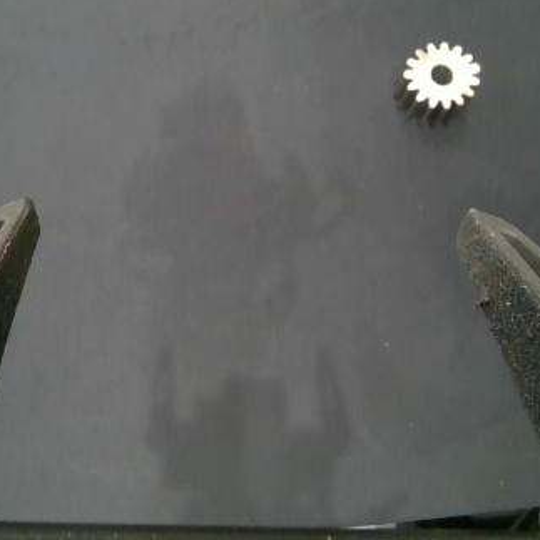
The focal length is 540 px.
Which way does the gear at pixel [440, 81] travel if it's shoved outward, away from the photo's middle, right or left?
right
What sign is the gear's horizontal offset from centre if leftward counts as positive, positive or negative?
negative
